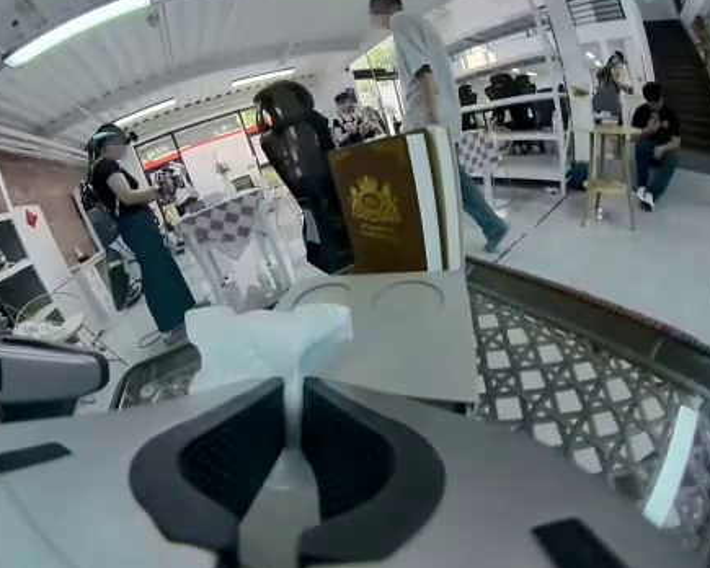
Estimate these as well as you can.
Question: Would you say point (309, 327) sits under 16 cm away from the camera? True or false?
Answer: true

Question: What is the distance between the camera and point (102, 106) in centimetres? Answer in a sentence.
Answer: By my estimate, point (102, 106) is 178.1 cm from the camera.

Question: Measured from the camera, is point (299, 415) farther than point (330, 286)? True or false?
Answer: false

